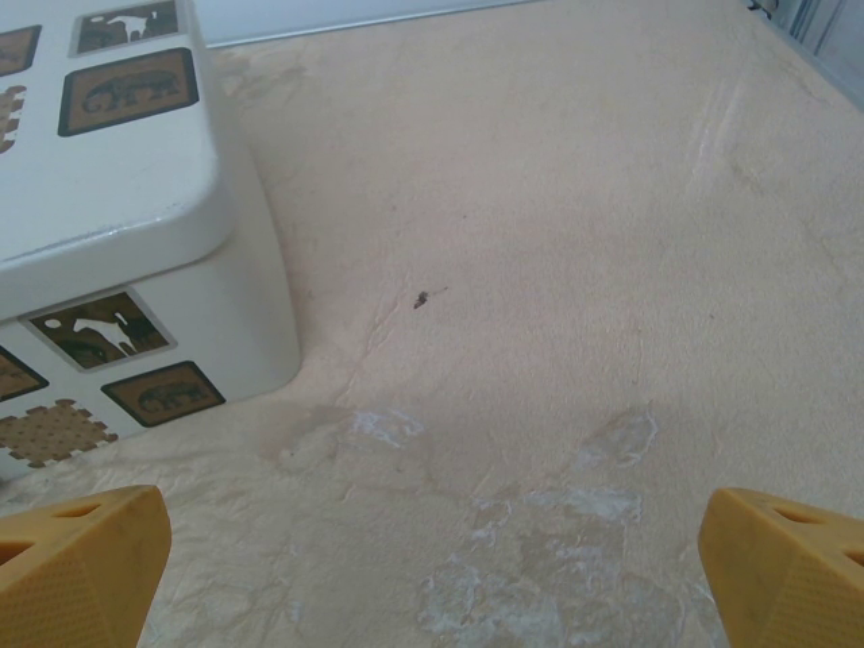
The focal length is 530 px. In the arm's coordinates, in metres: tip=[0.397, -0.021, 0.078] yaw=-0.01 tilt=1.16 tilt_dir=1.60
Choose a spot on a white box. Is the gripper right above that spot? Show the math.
White box: at (145, 300)
Going straight down, the gripper lands at: (462, 604)
Offset right in the image ~ -0.078 m
Offset up in the image ~ 0.060 m
Image right, in the arm's axes = (cos(yaw), sin(yaw)) = (cos(-0.01), sin(-0.01)) = (1.000, -0.010)
Image up, in the arm's axes = (-sin(yaw), cos(yaw)) = (0.010, 1.000)
Move = offset right * image right + offset up * image up = -0.078 * (1.000, -0.010) + 0.060 * (0.010, 1.000) = (-0.077, 0.061) m
Target = tip + move = (0.397, -0.021) + (-0.077, 0.061) = (0.320, 0.040) m
Length of the move = sqrt((-0.077)**2 + 0.061**2) = 0.098 m
Lined up (within 0.02 m)? 0.098 >= 0.02, so no
